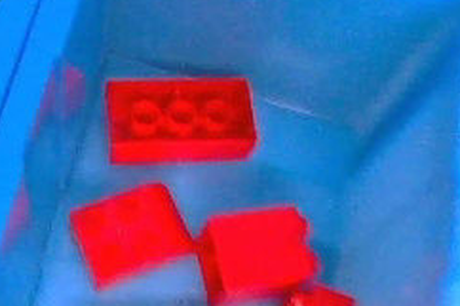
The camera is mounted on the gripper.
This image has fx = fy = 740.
Q: A snug case is made for the bin at (360, 27) and another for the red lego at (160, 118). Which case should the gripper reach for to store the red lego at (160, 118), the bigger box or the smaller box?
(A) the smaller box (B) the bigger box
A: A
Q: If someone assumed the bin at (360, 27) was exactly as large as the red lego at (160, 118), would they underestimate or overestimate the size of the bin at (360, 27)?
(A) underestimate (B) overestimate
A: A
Q: To centre the red lego at (160, 118) in the next shot, should the wrist yaw right or left?
(A) right (B) left
A: B
Q: If this image were split down the middle into two tiles, which tile would lack the part of the bin at (360, 27), right or left?
(A) right (B) left
A: B
